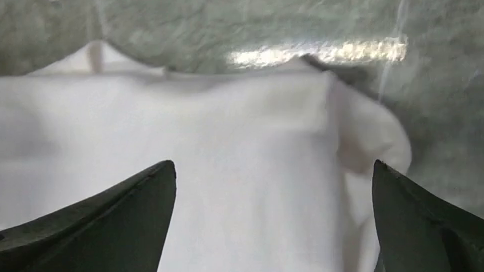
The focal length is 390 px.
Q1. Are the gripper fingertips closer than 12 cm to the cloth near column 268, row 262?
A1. Yep.

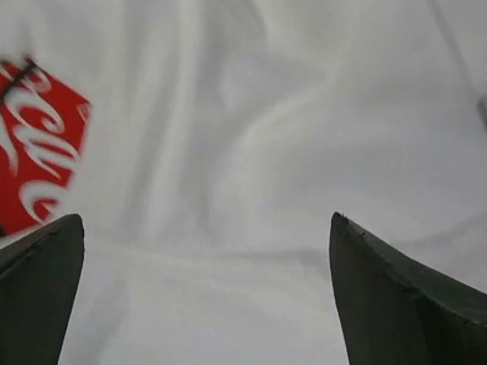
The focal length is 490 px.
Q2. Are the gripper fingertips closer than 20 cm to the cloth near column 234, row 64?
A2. Yep.

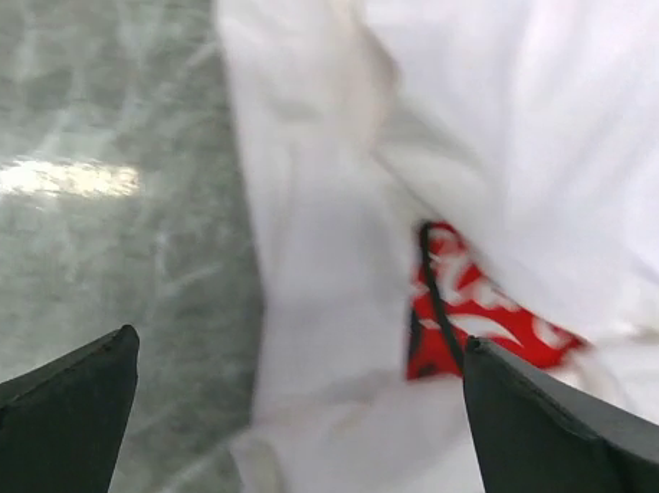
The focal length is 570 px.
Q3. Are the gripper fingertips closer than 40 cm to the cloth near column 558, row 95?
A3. Yep.

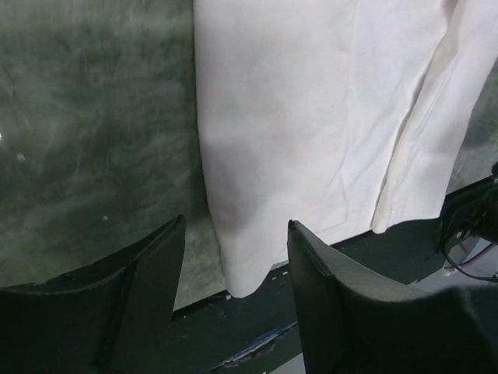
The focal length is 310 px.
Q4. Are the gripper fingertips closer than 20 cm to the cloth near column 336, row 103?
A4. Yep.

